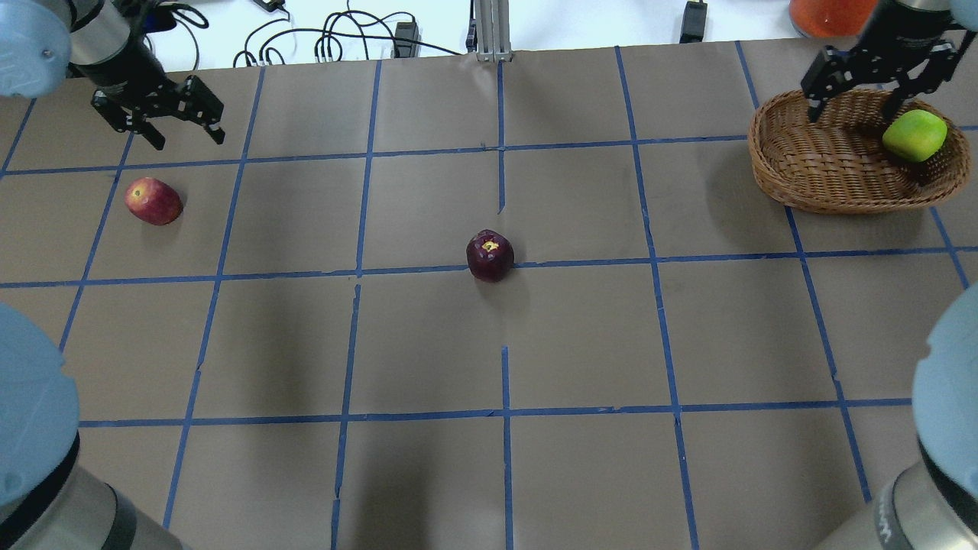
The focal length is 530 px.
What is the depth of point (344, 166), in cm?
98.8
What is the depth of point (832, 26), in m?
1.09
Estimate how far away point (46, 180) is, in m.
1.01
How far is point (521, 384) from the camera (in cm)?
80.1
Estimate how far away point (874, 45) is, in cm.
58.0
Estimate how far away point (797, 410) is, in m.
0.77
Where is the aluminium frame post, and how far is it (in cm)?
(492, 17), 97.3 cm
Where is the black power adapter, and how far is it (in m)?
(694, 17), 1.172 m
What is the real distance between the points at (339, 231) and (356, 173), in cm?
12.2
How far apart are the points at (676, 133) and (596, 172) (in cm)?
17.4
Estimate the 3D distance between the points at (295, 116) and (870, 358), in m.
1.07
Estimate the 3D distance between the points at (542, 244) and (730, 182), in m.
0.35
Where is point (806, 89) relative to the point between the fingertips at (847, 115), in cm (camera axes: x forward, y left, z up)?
-4.2, 7.9, 1.9
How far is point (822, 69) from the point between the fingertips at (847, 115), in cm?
11.2
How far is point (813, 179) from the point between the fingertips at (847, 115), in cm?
22.7
